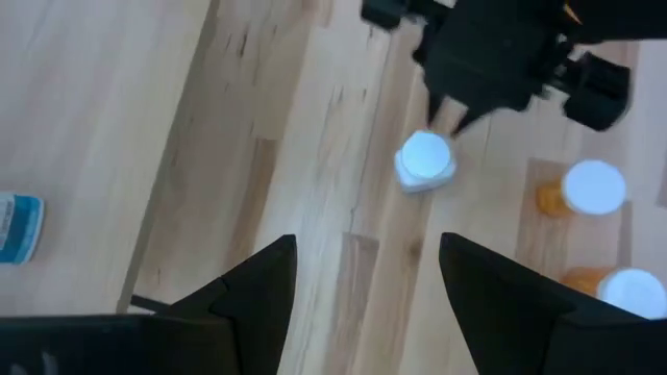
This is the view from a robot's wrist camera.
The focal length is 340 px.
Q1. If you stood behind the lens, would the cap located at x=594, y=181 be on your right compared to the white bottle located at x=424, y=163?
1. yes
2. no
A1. 1

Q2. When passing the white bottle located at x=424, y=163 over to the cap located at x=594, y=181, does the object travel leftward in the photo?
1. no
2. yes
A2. 1

